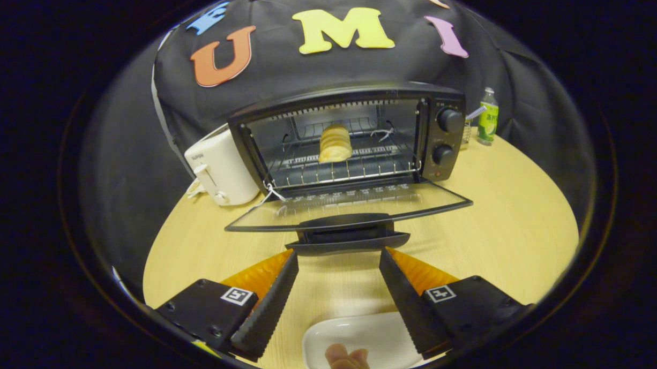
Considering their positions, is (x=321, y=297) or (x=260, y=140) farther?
(x=260, y=140)

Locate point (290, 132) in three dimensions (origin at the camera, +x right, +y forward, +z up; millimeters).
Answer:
(-85, 371, 133)

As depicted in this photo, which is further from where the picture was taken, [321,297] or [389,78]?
[389,78]

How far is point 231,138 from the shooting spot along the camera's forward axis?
0.260m

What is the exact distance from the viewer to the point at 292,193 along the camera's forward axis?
299mm

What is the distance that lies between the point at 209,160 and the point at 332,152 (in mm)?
217

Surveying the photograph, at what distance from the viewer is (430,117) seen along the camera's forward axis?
0.606ft

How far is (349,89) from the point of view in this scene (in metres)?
0.177

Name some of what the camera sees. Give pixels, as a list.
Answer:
- wire rack (340, 168)
- desk (506, 225)
- toaster oven (350, 139)

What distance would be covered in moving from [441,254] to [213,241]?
37.9cm

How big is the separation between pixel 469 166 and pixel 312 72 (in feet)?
1.870

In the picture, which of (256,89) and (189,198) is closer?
(189,198)

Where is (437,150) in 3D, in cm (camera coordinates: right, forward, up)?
(15.5, 21.4, 5.8)

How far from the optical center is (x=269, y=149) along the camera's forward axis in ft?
0.916

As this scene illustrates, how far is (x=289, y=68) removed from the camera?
0.469 m

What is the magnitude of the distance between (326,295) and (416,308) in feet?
0.462

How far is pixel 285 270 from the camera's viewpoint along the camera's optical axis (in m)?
0.111

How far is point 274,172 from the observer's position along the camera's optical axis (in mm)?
290
